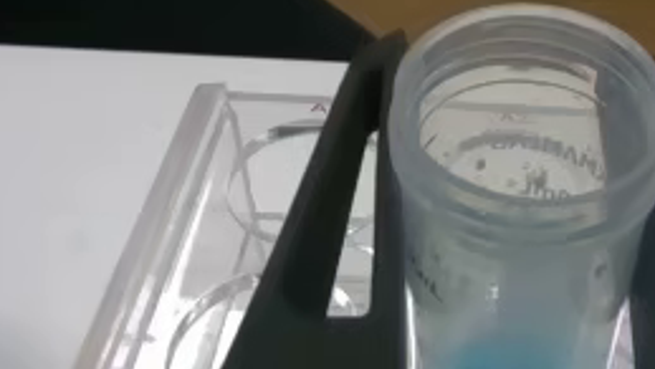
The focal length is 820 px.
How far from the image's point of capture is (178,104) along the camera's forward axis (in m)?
0.270

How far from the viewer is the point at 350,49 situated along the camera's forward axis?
1.673 feet

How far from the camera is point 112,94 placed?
0.275 meters

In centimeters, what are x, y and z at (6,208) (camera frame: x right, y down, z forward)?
(-8.9, 0.6, 24.5)

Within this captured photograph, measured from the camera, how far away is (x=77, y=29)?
20.05 inches

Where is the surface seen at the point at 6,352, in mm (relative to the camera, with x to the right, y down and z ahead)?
(-76, 40, 212)

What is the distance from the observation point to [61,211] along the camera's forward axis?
242 mm

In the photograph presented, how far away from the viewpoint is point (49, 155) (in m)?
0.258

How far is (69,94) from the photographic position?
277mm

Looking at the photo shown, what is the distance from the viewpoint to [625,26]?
1416 millimetres
